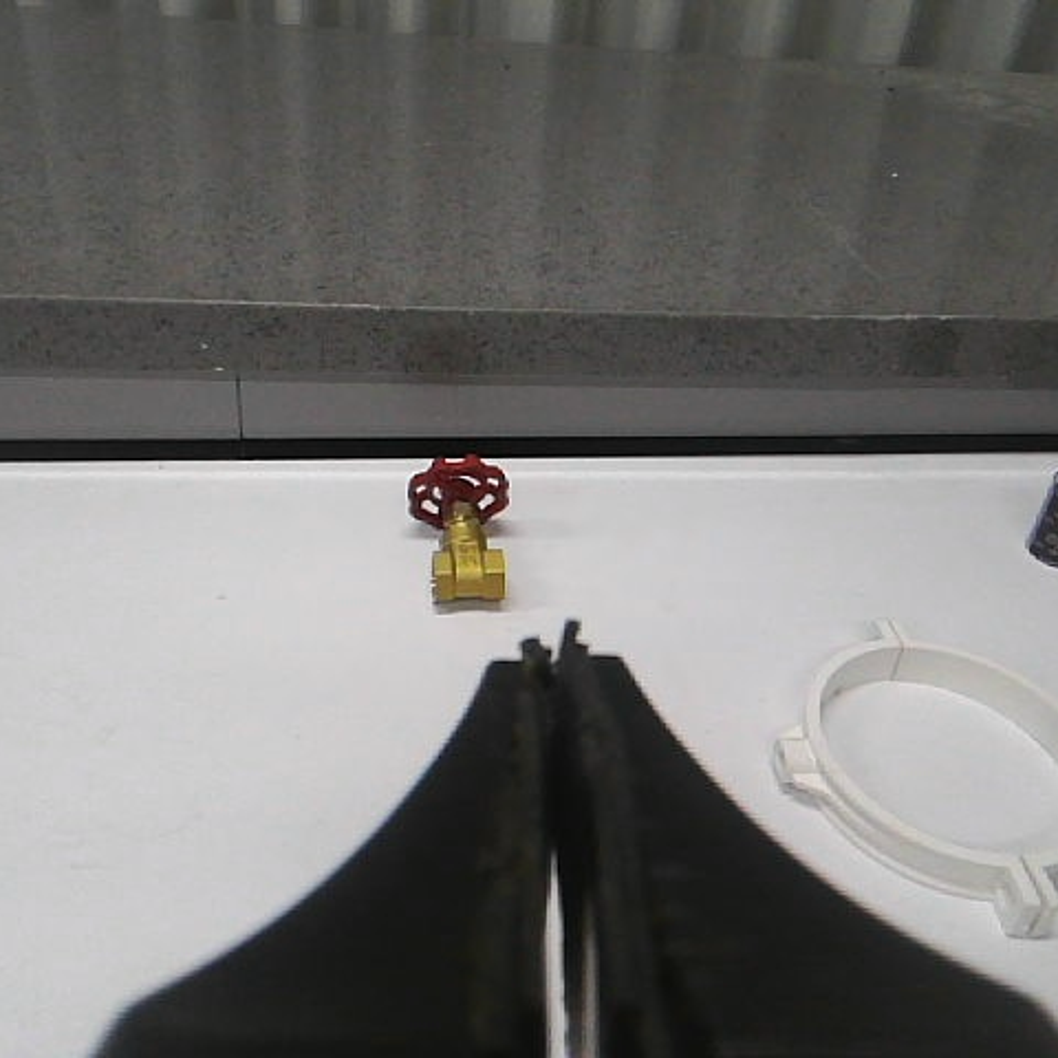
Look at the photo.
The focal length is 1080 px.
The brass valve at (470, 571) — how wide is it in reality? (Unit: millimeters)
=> 32 millimetres
